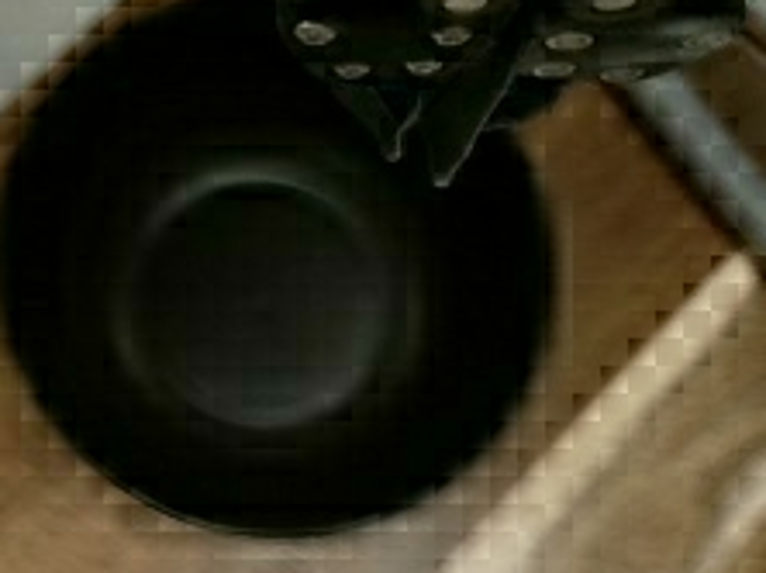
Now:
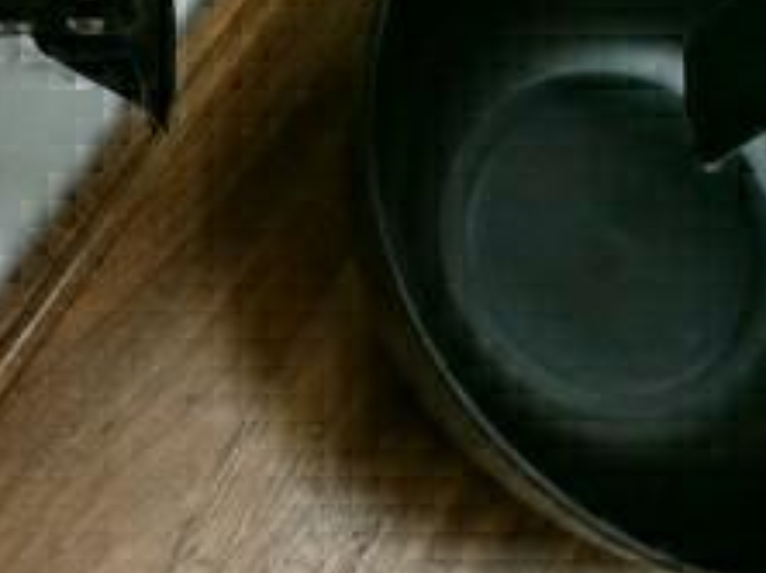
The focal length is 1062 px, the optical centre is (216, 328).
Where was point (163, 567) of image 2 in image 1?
out of view
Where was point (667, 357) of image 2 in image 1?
[281, 387]
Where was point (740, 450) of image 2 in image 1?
[304, 457]
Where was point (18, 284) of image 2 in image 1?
out of view
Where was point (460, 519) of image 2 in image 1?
[109, 471]
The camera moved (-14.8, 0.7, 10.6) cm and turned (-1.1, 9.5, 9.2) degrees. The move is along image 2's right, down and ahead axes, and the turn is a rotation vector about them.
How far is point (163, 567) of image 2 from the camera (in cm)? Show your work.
Match in image 1: out of view, so can't triangulate
Depth ~ 24.2 cm
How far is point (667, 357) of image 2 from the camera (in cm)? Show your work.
Match in image 1: (281, 387)
Lens distortion: small
With the camera's turn undone = (281, 387) rotated by (1.1, -9.5, -9.2) degrees = (112, 370)
Parallax in x = 112 - 667 = -555 px
Pixels from centre = 112 - 216 = -104 px
Depth = (focal length * move right - pixels from centre * move ahead) / parallax = (1062 * (-14.8) - (-104) * 10.6) / (-555) = (-15717.6 - (-1102.4)) / (-555) = -14615.2 / (-555) = 26.3 cm
